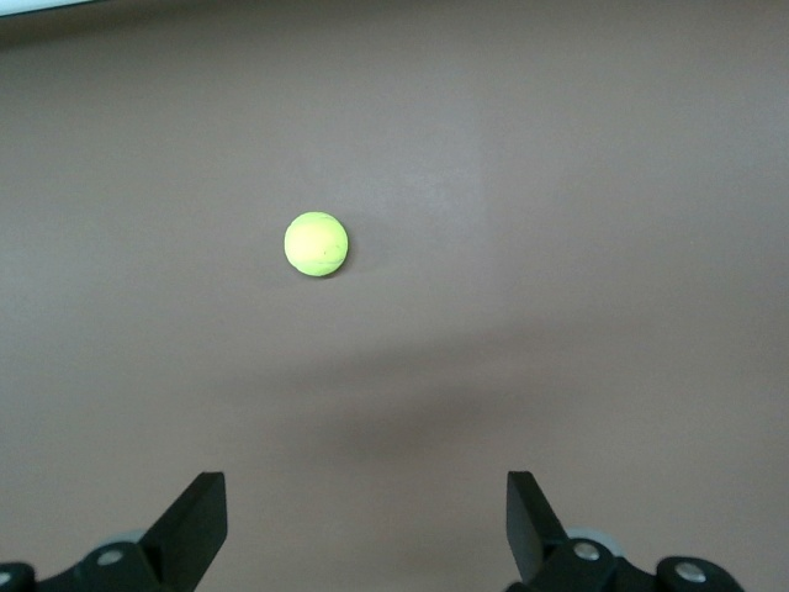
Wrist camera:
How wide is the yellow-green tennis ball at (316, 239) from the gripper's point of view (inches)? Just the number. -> 2.7
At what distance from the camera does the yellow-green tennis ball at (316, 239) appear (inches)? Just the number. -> 20.7
